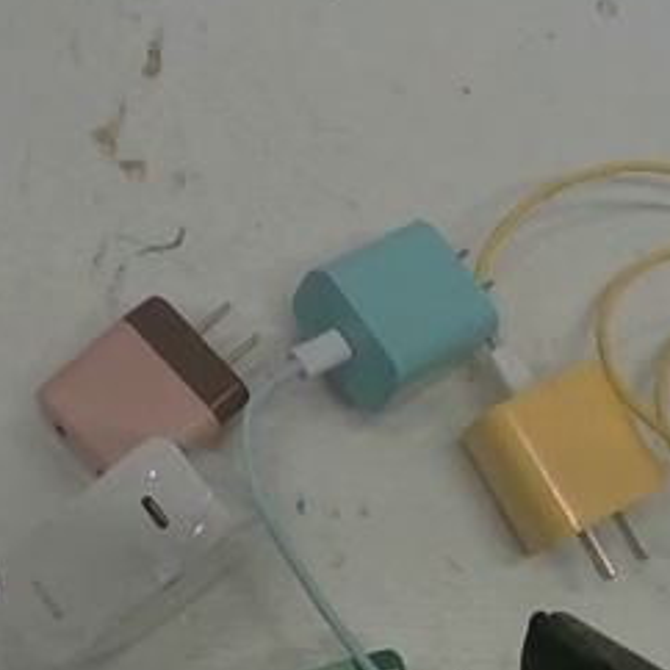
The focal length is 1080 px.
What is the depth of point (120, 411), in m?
0.285
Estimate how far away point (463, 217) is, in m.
0.345
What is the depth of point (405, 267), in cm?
30.2
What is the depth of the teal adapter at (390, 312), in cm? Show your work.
True span ~ 4.0 cm
Edge pixels: (352, 252), (429, 373)
Apparent span = sqrt((429 - 352)**2 + (373 - 252)**2) = 143 px
Depth = focal length * true span / apparent span = 1080 * 4.0 / 143 = 30.2 cm
